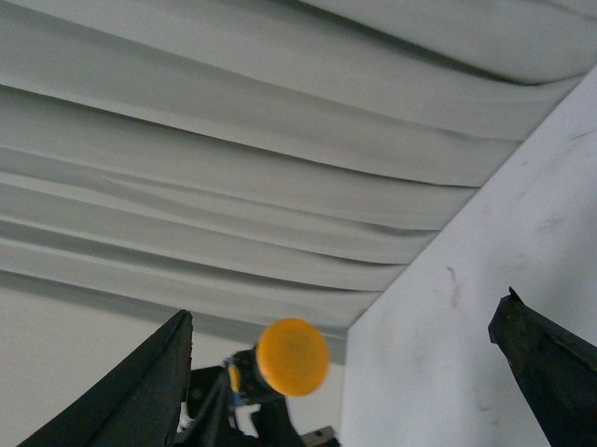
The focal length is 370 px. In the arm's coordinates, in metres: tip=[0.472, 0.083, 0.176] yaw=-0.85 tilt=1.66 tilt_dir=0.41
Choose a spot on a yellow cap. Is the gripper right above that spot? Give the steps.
Yellow cap: pixel (293, 354)
Spot straight below the gripper: right of the image
Offset right in the image ≈ -0.056 m
Offset up in the image ≈ 0.074 m
Image right, in the arm's axes = (cos(yaw), sin(yaw)) = (cos(-0.85), sin(-0.85)) = (0.660, -0.751)
Image up, in the arm's axes = (-sin(yaw), cos(yaw)) = (0.751, 0.660)
Move = offset right × image right + offset up × image up = -0.056 × (0.660, -0.751) + 0.074 × (0.751, 0.660) = (0.019, 0.091) m
New position = tip + move = (0.472, 0.083) + (0.019, 0.091) = (0.491, 0.174) m
Length of the move = √(0.019² + 0.091²) = 0.093 m
Lined up (within 0.02 m)? 0.093 ≥ 0.02, so no
